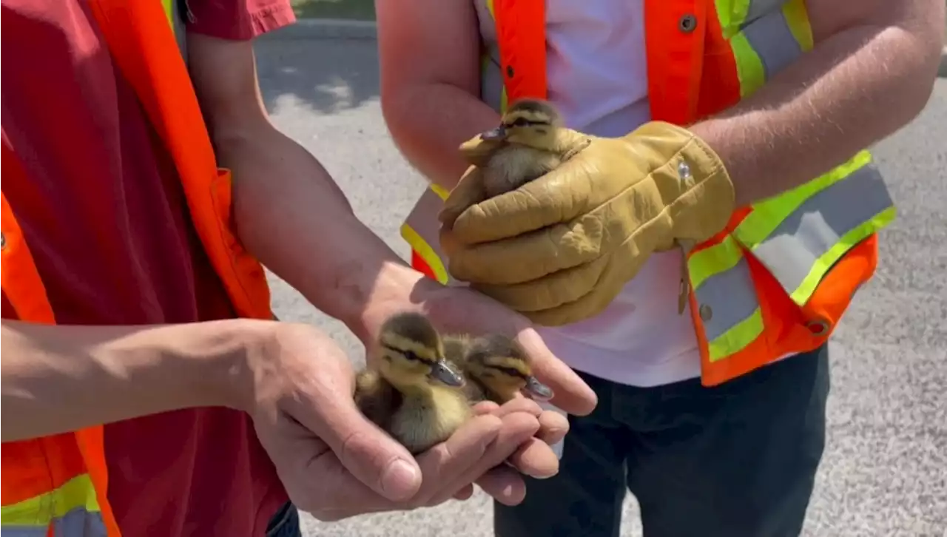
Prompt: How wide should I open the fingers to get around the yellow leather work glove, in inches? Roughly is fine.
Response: 4 in.

